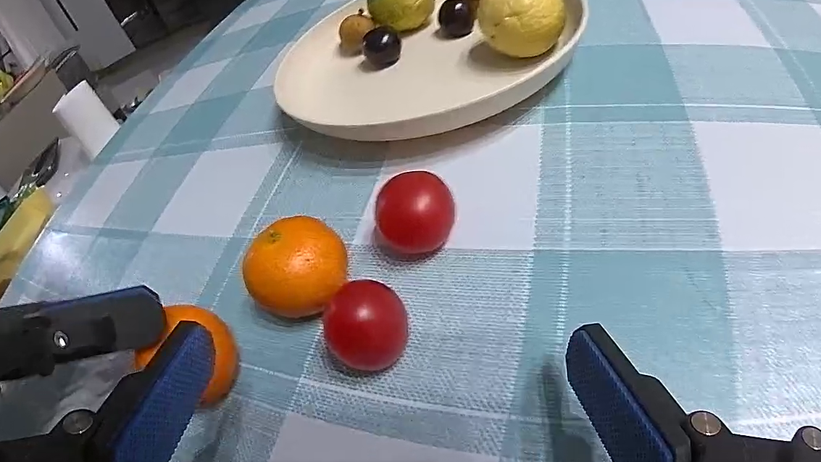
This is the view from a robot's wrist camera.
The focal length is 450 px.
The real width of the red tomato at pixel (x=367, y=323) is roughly 2.7 cm.
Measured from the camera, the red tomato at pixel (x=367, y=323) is 13.7 cm away.
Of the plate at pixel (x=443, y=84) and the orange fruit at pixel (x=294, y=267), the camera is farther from the plate.
